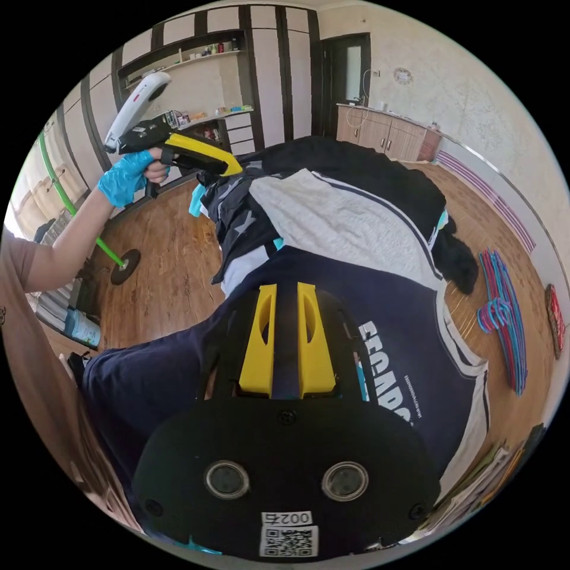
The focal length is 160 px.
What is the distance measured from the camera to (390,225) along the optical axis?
274 millimetres

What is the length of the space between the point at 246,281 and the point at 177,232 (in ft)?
5.142

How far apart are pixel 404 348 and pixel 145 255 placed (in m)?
1.911

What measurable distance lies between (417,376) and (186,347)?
15.18 inches

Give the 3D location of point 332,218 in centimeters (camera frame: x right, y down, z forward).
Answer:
(8.2, -12.3, 27.8)

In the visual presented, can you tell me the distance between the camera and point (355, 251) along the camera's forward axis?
0.875 feet

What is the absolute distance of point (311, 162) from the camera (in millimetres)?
414

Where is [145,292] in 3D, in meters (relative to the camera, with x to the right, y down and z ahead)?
(-1.121, 0.044, 1.028)

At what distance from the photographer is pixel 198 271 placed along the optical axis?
107.9 centimetres

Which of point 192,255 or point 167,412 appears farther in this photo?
point 192,255

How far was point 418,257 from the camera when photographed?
0.274 meters

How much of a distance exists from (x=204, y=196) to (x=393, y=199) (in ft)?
1.752

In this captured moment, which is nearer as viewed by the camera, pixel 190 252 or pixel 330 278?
pixel 330 278

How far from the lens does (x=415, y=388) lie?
18.9cm

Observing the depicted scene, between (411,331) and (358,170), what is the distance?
45.8cm

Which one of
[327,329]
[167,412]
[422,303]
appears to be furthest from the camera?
[422,303]

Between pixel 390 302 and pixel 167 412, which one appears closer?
pixel 167 412

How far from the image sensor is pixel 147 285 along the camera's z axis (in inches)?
41.62

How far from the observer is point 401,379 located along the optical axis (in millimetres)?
199

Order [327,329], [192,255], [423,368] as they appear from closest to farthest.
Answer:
[327,329], [423,368], [192,255]

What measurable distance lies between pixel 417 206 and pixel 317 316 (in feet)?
1.336

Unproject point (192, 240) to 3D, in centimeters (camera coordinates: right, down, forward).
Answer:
(-81.8, -40.2, 125.7)

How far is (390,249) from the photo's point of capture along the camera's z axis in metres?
0.273
